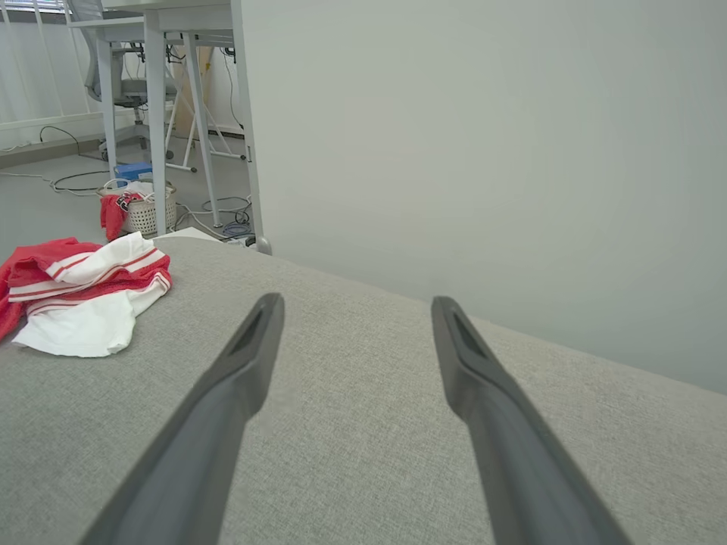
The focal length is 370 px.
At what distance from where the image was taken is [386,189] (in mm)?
668

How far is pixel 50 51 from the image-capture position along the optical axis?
7.623 feet

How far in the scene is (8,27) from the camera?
6.815 feet

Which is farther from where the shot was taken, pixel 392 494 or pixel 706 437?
pixel 706 437

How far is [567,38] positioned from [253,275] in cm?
49.7

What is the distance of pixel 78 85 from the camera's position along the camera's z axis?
2.535 meters

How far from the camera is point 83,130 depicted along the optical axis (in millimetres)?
2645

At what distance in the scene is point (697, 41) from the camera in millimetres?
401

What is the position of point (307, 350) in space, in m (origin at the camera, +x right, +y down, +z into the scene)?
(-0.056, 0.078, 0.364)

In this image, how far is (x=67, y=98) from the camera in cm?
250.5

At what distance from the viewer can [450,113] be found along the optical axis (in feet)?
1.841

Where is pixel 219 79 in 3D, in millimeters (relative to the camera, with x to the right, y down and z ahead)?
(-1108, -1484, 2768)

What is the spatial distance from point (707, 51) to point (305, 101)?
558 mm

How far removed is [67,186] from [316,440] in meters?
2.411

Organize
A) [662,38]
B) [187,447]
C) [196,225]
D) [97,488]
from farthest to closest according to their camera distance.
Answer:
[196,225] > [662,38] > [97,488] > [187,447]

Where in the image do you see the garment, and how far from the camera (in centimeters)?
(35, 303), 38.3 centimeters

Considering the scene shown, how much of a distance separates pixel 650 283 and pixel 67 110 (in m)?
3.464

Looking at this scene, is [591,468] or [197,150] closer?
[591,468]
